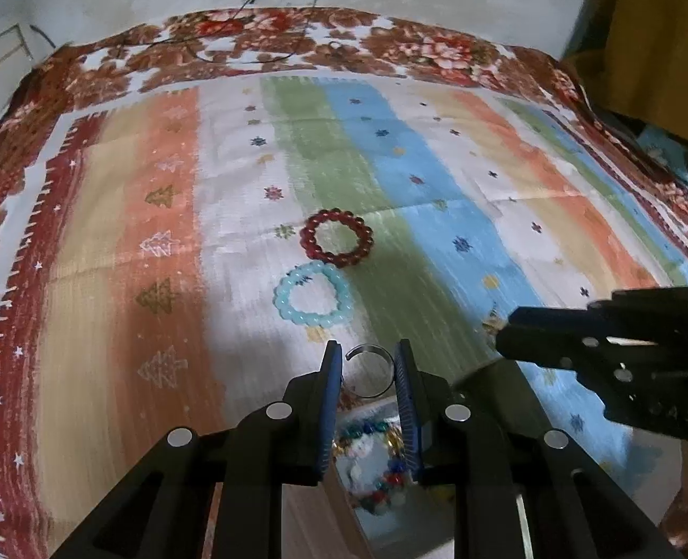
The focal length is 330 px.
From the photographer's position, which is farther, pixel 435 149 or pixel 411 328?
pixel 435 149

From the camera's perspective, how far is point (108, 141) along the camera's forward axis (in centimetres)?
37.5

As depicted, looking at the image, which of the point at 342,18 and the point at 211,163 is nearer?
the point at 211,163

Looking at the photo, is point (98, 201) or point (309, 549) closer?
point (309, 549)

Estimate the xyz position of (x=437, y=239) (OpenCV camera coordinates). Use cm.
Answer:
(10.4, -4.6, 35.4)

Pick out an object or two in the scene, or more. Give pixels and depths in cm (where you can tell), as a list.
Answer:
- silver open ring (368, 368)
- striped cloth (467, 177): 43.7 cm
- light blue bead bracelet (309, 293)
- floral blanket (416, 45): 75.5 cm
- red bead bracelet (335, 239)
- grey box (387, 531): 17.5 cm

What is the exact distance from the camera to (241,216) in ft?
1.071

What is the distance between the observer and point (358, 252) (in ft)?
1.056

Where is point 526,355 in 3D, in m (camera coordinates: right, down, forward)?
(0.084, 0.036, 0.131)

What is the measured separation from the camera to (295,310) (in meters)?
0.272

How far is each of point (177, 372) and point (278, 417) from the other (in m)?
0.181

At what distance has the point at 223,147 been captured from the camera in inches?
15.44

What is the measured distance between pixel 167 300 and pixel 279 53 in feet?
2.173

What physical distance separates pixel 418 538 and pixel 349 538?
5.0cm

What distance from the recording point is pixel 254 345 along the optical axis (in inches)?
9.75

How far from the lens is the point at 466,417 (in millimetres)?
74

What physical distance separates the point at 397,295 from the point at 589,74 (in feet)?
4.690

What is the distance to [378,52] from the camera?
73.0cm
